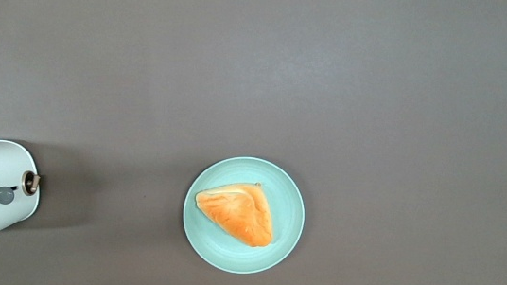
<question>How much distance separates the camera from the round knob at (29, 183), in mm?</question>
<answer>568 millimetres.</answer>
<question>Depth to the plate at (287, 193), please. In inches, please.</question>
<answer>23.8 inches.</answer>
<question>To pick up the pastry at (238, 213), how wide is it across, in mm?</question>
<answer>104 millimetres.</answer>
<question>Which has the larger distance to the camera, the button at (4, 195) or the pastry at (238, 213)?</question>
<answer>The pastry.</answer>
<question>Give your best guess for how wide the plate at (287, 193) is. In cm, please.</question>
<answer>20.0 centimetres.</answer>
